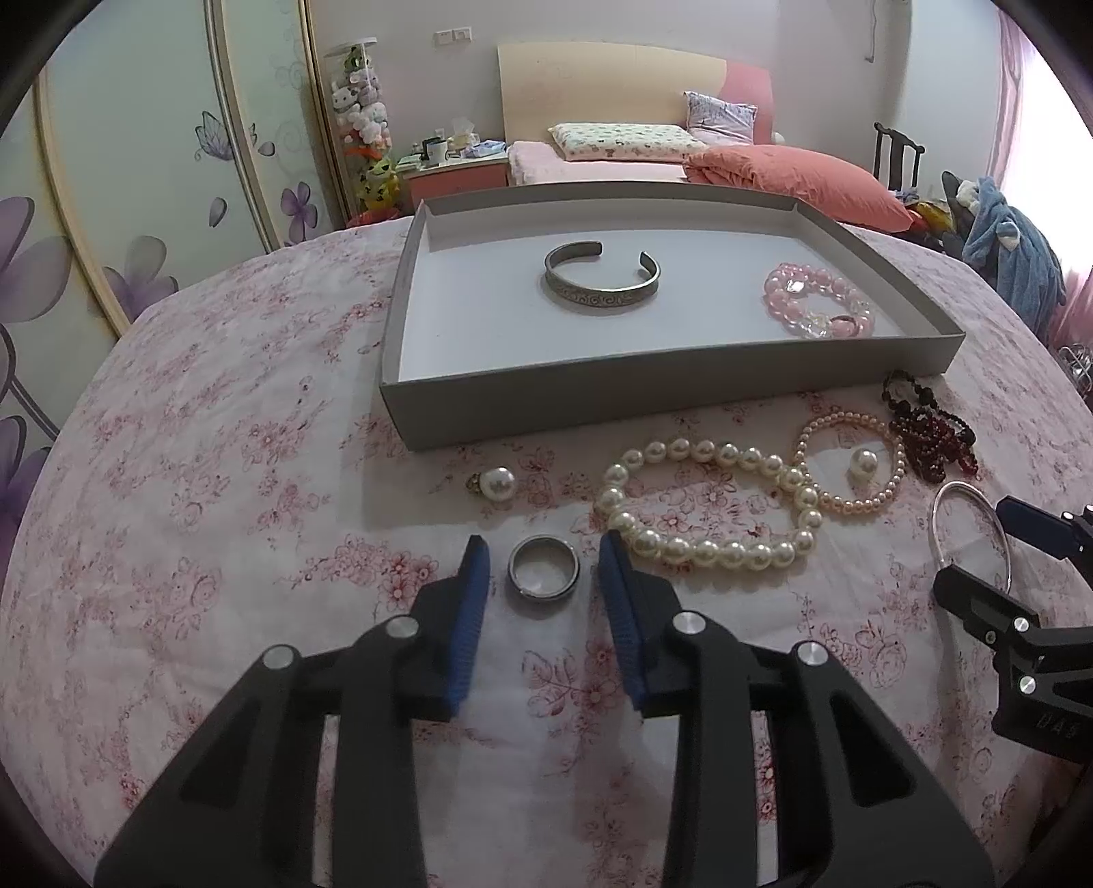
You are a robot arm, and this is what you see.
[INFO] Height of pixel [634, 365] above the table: 3 cm.
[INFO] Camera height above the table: 12 cm.
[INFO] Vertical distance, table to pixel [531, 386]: 3 cm.
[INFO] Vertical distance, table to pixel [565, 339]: 0 cm.
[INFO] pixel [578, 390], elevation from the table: 2 cm.
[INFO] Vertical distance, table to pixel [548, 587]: 0 cm.
